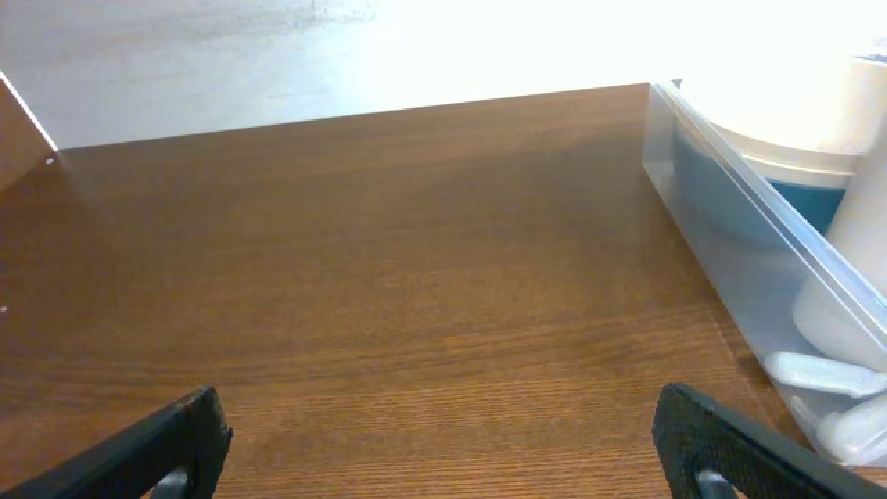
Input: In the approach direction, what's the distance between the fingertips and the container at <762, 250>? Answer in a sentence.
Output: Along the gripper's pointing direction, the container at <762, 250> lies ahead of the fingertips by 143 mm.
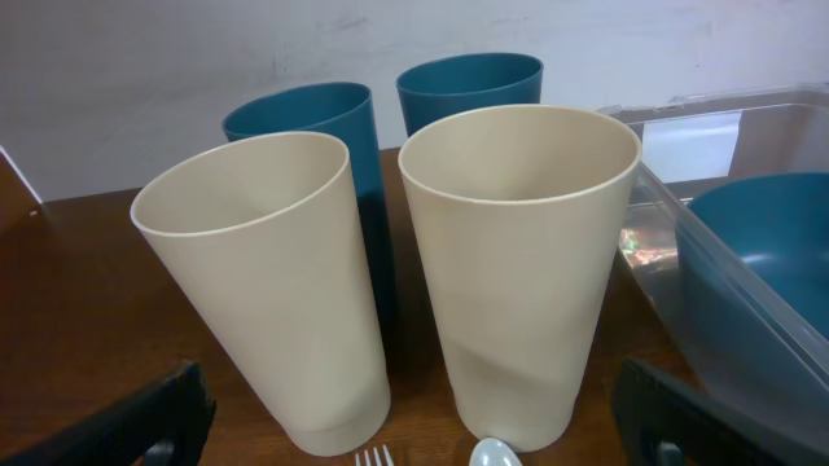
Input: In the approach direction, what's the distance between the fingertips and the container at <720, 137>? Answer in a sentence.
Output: Along the gripper's pointing direction, the container at <720, 137> lies ahead of the fingertips by 294 mm.
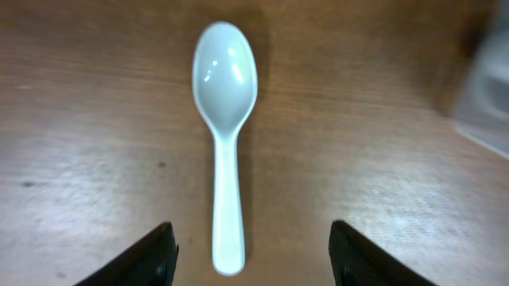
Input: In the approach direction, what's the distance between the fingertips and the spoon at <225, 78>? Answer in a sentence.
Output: Along the gripper's pointing direction, the spoon at <225, 78> lies ahead of the fingertips by 65 mm.
